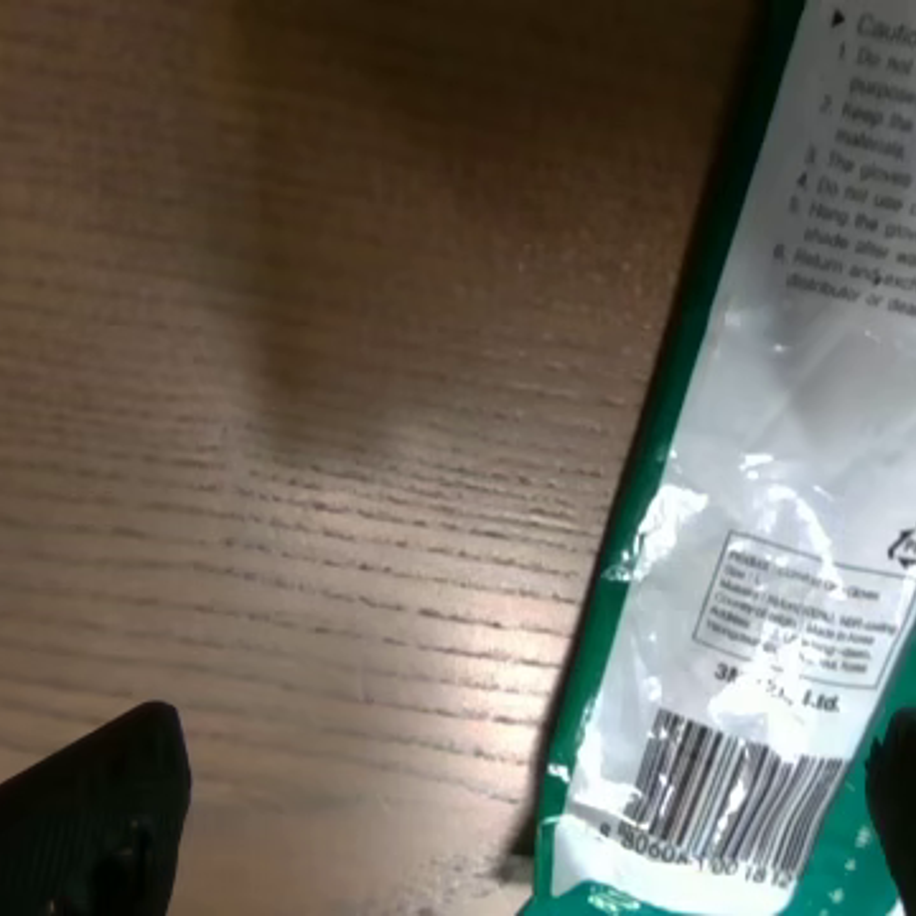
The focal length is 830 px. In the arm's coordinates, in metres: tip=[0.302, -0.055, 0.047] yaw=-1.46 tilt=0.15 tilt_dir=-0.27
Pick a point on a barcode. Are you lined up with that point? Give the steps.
Barcode: at (731, 802)
Spot straight below the gripper: (502, 545)
Offset right in the picture ≈ 0.043 m
Offset up in the picture ≈ -0.049 m
Picture right, in the arm's axes = (cos(yaw), sin(yaw)) = (cos(-1.46), sin(-1.46)) = (0.111, -0.994)
Picture up, in the arm's axes = (-sin(yaw), cos(yaw)) = (0.994, 0.111)
Move = offset right × picture right + offset up × picture up = 0.043 × (0.111, -0.994) + (-0.049) × (0.994, 0.111) = (-0.044, -0.048) m
Target = tip + move = (0.302, -0.055) + (-0.044, -0.048) = (0.258, -0.103) m
Distance to move = √((-0.044)² + (-0.048)²) = 0.065 m
Lined up (within 0.02 m)? 0.065 ≥ 0.02, so no
